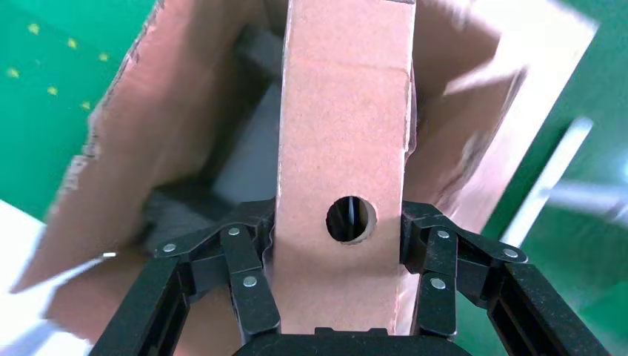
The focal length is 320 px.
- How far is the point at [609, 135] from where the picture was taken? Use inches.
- 20.7 inches.
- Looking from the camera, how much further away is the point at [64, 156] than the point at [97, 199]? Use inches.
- 6.6 inches.
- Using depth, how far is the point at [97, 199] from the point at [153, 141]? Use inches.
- 3.3 inches.
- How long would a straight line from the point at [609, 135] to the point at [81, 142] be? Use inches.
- 33.3 inches.
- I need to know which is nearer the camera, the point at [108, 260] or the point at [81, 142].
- The point at [108, 260].
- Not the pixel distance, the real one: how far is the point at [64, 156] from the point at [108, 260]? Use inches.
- 8.3 inches.
